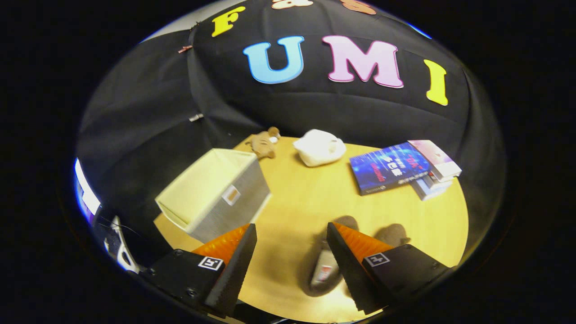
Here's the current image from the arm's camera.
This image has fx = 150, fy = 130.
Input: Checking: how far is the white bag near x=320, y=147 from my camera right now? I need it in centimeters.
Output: 49.9 centimeters
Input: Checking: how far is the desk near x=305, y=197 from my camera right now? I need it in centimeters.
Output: 44.5 centimeters
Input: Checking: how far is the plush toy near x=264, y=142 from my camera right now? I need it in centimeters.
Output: 65.5 centimeters
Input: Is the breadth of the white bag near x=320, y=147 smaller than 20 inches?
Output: yes
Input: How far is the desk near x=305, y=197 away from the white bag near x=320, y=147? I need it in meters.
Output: 0.200 meters
